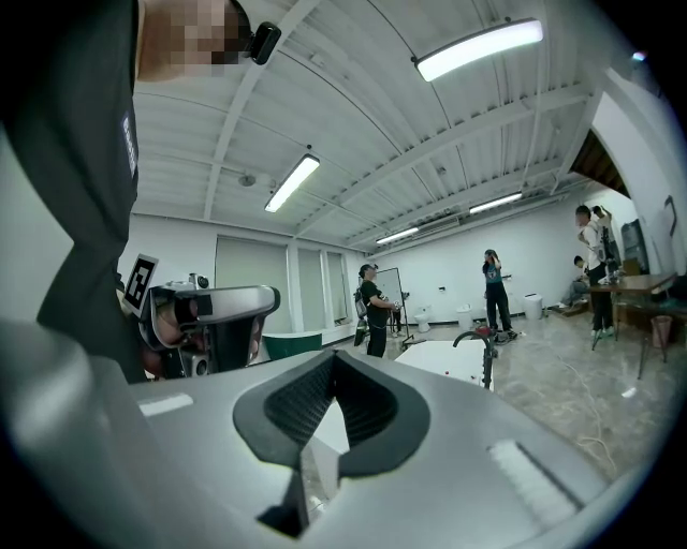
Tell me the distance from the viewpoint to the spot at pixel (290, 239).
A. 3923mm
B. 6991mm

A. 3923mm

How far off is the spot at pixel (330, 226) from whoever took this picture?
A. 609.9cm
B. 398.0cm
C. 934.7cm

B. 398.0cm

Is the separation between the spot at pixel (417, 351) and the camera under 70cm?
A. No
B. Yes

A. No

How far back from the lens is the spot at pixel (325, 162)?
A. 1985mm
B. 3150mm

A. 1985mm

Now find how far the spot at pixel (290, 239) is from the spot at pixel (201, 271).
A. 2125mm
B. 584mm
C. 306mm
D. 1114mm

A. 2125mm

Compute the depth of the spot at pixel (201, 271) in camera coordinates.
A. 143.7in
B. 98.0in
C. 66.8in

B. 98.0in

